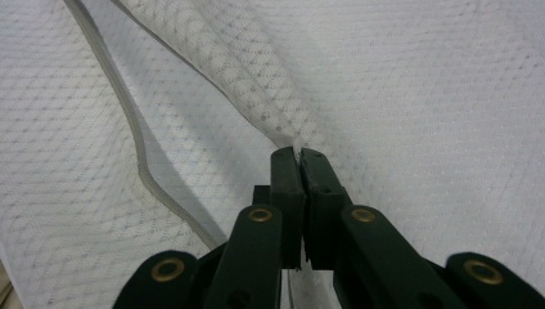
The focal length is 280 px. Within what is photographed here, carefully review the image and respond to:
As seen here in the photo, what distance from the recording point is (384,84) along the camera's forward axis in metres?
0.16

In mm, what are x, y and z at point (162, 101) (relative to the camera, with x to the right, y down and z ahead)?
(-59, -29, 151)

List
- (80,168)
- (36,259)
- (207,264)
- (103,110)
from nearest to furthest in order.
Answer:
(207,264), (36,259), (80,168), (103,110)

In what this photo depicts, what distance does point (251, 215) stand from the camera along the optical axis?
0.235 feet

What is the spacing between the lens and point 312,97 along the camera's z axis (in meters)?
0.16

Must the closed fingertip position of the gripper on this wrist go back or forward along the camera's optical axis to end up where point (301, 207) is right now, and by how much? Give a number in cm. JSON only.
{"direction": "back", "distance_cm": 3.5}

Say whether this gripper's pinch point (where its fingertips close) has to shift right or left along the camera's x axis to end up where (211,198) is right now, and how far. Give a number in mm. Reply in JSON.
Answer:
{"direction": "left", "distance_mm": 39}

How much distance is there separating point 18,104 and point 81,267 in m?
0.10

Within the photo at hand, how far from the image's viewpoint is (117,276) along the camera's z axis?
107 millimetres

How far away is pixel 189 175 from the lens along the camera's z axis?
144 mm

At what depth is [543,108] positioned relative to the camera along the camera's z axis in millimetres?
158

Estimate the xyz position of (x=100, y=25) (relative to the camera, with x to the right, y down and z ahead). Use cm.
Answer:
(-9.9, -7.5, 16.1)

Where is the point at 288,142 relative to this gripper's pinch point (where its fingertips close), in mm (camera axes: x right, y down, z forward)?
(-1, -12, 14)

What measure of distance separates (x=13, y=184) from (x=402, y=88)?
211 mm

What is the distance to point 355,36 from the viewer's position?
16.7cm

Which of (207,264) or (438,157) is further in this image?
(438,157)

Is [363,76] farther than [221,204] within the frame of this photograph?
Yes

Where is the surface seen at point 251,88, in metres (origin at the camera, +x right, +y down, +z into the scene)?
(-0.010, -0.030, 0.129)

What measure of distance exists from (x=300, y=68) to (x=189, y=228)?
0.10 m

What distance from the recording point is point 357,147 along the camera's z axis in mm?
152

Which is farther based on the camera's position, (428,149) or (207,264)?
(428,149)

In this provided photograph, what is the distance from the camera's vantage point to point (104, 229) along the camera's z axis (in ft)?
0.39

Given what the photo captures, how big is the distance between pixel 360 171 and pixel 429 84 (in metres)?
0.07

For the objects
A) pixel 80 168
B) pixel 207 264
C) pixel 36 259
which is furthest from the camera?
pixel 80 168

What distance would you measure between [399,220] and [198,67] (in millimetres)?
130

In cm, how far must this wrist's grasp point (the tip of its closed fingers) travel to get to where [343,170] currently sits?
3.4

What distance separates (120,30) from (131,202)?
0.337 ft
